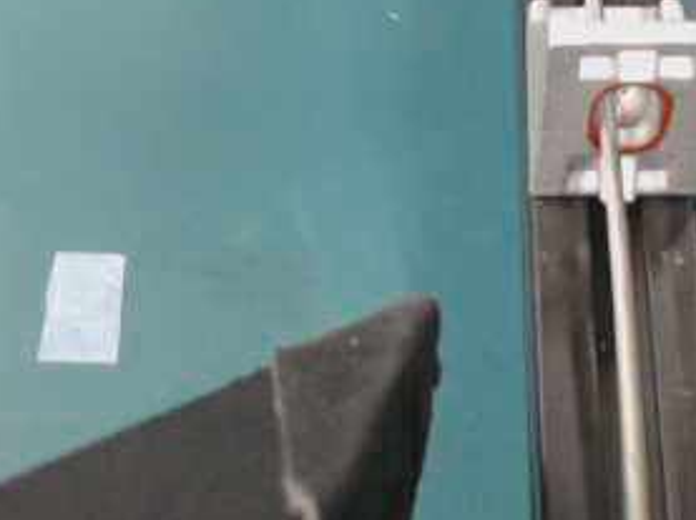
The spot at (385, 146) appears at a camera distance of 23.7cm.
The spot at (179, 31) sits 25.2cm from the camera.
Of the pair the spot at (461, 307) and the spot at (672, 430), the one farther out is the spot at (461, 307).
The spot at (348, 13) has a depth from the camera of 25.2cm.
